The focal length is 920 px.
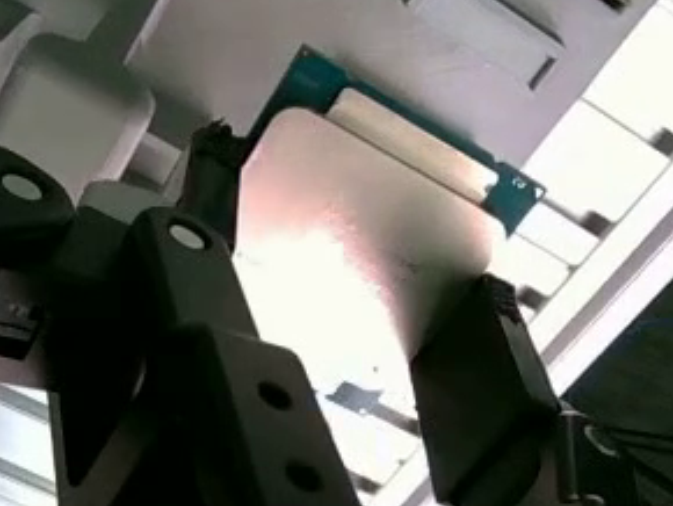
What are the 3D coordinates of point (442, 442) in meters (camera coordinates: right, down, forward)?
(0.017, 0.030, 0.147)

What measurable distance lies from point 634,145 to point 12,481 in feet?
1.001

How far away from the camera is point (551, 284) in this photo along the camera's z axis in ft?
1.248

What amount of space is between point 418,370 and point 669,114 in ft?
0.738

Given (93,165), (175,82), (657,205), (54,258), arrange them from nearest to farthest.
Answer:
(54,258) → (93,165) → (175,82) → (657,205)

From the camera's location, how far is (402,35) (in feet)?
1.052

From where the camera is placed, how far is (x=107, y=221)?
11.9 centimetres

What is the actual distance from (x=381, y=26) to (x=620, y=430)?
125.0 cm

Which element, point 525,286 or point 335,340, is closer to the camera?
point 335,340

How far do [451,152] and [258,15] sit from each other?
0.171 metres

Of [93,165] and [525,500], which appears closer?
[525,500]

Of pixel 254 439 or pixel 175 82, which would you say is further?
pixel 175 82

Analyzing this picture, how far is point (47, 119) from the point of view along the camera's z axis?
0.607ft

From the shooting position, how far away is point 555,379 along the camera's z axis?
15.74 inches

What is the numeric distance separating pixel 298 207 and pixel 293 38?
179 millimetres

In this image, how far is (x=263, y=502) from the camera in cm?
7.4

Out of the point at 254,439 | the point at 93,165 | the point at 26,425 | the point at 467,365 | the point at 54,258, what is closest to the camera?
the point at 254,439

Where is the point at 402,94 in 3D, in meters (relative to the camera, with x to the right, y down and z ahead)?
(0.023, -0.055, 0.331)

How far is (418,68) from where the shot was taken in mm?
326

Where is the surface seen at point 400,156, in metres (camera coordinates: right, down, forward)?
(0.011, -0.016, 0.158)

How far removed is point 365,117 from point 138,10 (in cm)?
10.3

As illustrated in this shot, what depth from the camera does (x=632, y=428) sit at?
56.85 inches

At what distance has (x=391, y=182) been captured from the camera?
0.155 metres
